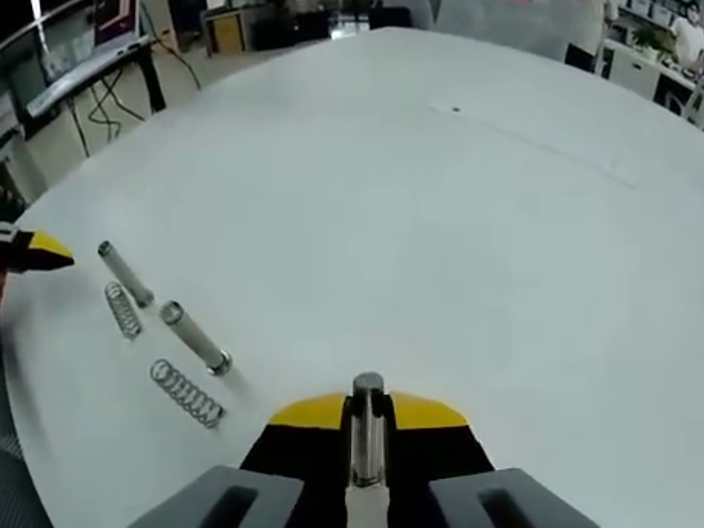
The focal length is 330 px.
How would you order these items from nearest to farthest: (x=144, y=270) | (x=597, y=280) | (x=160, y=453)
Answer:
1. (x=160, y=453)
2. (x=597, y=280)
3. (x=144, y=270)

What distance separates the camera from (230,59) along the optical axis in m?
3.494

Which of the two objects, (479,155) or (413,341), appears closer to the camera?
(413,341)

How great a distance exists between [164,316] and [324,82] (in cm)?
48.4

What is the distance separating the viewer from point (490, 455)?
13.0 centimetres

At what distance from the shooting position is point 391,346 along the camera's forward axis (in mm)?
177

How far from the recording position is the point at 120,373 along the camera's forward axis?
0.170 metres

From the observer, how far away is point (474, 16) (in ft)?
2.628

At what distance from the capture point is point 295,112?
1.324 feet

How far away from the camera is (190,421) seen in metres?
0.151

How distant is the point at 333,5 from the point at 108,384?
5344 millimetres

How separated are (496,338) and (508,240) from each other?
87 millimetres

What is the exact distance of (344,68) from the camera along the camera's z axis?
532 millimetres

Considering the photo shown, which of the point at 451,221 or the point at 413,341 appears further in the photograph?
the point at 451,221

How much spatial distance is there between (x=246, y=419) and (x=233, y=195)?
205 mm

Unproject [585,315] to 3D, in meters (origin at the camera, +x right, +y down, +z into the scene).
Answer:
(0.155, 0.035, 0.175)

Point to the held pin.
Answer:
(367,452)

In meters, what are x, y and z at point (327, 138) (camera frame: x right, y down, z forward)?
(-0.028, -0.140, 0.345)
